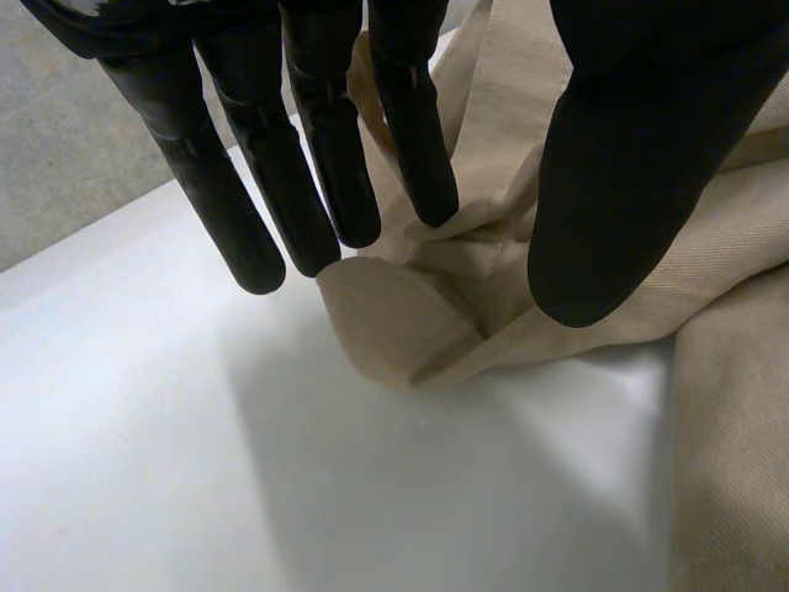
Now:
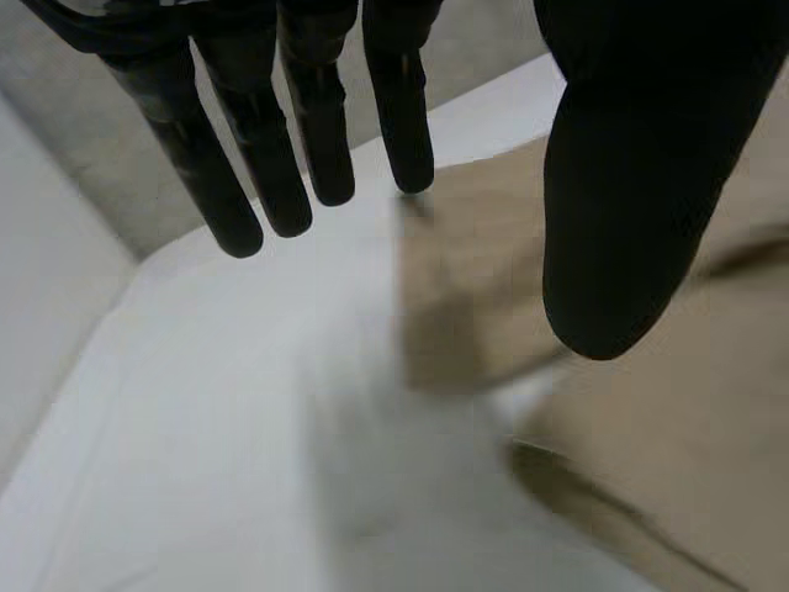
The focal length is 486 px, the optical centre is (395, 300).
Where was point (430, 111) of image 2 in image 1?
hidden
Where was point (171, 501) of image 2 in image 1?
out of view
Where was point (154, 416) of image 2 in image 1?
out of view
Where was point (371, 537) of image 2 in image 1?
out of view
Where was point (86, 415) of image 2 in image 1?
out of view
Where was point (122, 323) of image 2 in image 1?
out of view
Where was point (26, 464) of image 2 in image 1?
out of view
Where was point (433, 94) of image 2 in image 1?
hidden
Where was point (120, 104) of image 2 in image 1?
out of view
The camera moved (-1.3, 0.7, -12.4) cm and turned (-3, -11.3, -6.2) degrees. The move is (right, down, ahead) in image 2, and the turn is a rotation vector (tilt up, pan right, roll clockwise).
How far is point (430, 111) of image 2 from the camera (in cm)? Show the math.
In image 1: hidden, so can't triangulate
Depth: about 67.5 cm
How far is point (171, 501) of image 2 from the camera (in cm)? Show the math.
In image 1: out of view, so can't triangulate
Depth: about 25.3 cm
